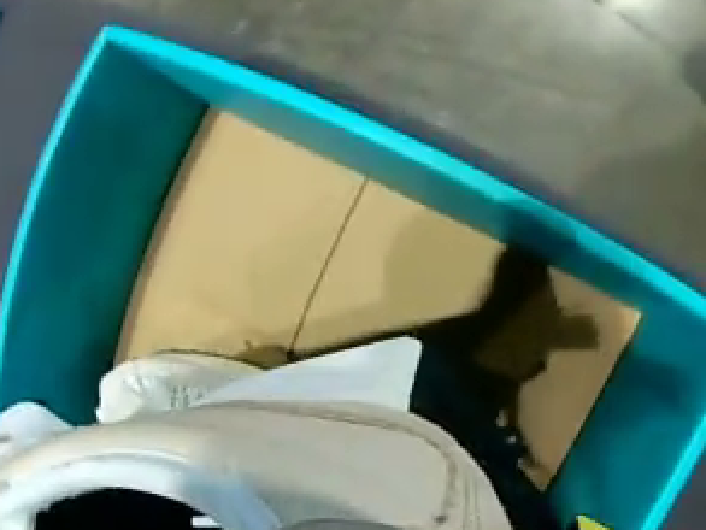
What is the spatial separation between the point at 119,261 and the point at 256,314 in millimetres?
117

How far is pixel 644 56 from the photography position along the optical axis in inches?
40.46

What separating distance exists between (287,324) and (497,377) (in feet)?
0.494

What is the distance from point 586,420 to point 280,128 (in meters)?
0.283

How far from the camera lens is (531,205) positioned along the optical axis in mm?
194

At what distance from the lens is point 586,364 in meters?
0.313

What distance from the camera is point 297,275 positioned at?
355 mm

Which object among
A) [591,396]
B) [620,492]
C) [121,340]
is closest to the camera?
[620,492]

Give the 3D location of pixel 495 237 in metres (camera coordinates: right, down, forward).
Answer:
(0.091, -0.019, 0.320)

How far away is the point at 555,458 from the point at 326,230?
227 mm

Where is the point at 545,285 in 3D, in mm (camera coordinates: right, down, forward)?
(127, 13, 319)

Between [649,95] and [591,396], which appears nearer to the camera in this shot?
[591,396]

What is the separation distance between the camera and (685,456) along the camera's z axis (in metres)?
0.177

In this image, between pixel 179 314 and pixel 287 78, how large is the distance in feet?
0.614

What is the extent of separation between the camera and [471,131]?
1116 millimetres

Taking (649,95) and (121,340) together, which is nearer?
(121,340)

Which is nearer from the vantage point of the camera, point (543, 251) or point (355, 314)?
point (543, 251)

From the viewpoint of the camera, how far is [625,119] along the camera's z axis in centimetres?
103.7

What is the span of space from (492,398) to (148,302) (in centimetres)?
27.3

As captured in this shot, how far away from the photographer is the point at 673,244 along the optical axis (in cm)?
100.6

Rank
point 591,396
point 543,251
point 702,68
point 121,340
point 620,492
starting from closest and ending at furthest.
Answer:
point 620,492 < point 543,251 < point 591,396 < point 121,340 < point 702,68

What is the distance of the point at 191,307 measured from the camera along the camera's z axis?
373mm

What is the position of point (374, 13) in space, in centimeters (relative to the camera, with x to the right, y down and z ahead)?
(0.8, -62.4, 116.8)
